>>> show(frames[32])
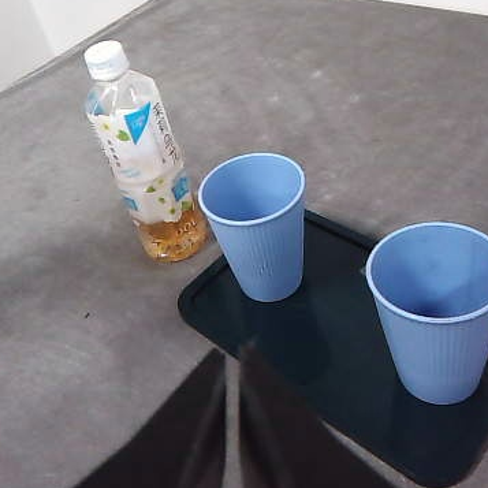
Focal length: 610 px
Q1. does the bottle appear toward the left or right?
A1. Left.

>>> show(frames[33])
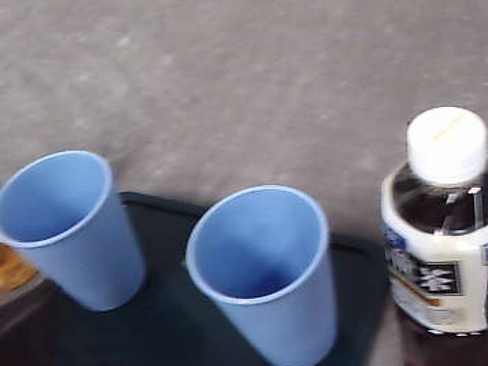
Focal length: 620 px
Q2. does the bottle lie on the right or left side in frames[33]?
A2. Right.

